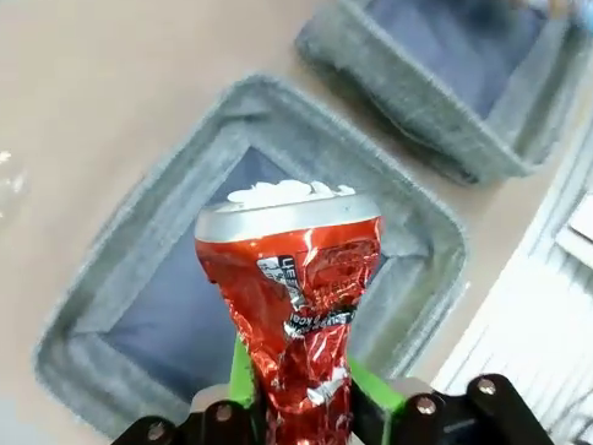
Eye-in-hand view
1. 20 centimeters: is the red can located at column 297, row 309 farther than that from the camera?
(A) Yes
(B) No
(B) No
2. Estimate, in the real 3D scene, the distance from the spot at column 357, row 401 to the red can located at column 297, row 309.
(A) 3.8 centimeters
(B) 5.6 centimeters
(C) 2.5 centimeters
(A) 3.8 centimeters
3. From where the camera sits, does the spot at column 395, row 364 lie nearer than the spot at column 107, row 60?
(A) No
(B) Yes
(B) Yes
4. depth of the spot at column 446, row 93
(A) 19.9 centimeters
(B) 29.1 centimeters
(B) 29.1 centimeters
5. camera to the spot at column 357, row 401 distance pls
(A) 12.1 centimeters
(B) 23.3 centimeters
(A) 12.1 centimeters
